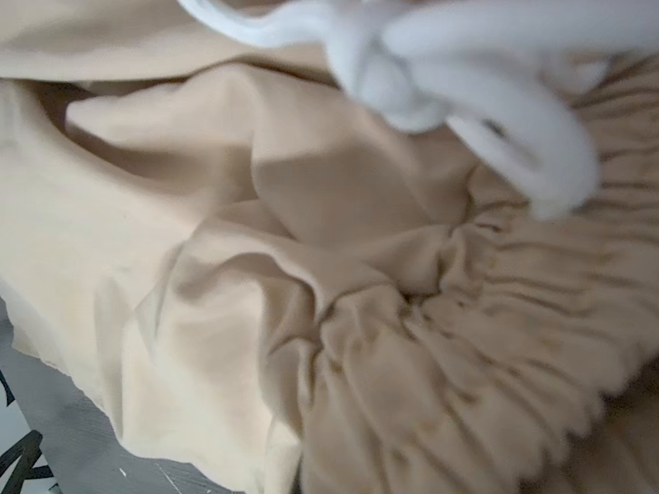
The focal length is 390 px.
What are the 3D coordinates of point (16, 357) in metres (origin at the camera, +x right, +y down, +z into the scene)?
(-0.373, 0.121, 0.523)

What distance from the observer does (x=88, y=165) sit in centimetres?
15.6

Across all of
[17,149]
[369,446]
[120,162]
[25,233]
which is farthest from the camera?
[25,233]

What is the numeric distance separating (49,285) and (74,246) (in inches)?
2.07

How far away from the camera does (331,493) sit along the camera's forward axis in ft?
0.23

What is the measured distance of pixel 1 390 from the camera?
66.1 centimetres

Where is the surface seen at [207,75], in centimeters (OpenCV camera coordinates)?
(-3.5, -4.7, 11.4)

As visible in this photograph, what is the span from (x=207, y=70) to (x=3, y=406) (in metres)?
0.76

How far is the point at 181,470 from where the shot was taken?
1.003ft

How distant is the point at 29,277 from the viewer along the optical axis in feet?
0.79

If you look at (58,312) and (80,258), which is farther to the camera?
(58,312)

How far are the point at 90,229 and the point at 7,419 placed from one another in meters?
0.66

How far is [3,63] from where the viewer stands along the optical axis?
0.17 m

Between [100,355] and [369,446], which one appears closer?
[369,446]

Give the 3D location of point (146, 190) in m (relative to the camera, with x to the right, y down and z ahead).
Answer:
(-0.062, -0.019, 0.142)

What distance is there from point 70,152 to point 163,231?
0.05 meters

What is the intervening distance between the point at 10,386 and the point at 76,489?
16.6 cm

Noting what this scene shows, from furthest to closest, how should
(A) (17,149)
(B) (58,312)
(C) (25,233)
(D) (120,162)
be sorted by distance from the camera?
1. (B) (58,312)
2. (C) (25,233)
3. (A) (17,149)
4. (D) (120,162)

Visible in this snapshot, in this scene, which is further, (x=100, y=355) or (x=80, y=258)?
(x=100, y=355)

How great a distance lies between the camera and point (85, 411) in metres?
0.41

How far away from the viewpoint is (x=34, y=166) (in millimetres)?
179

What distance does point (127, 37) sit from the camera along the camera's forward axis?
13.2 cm
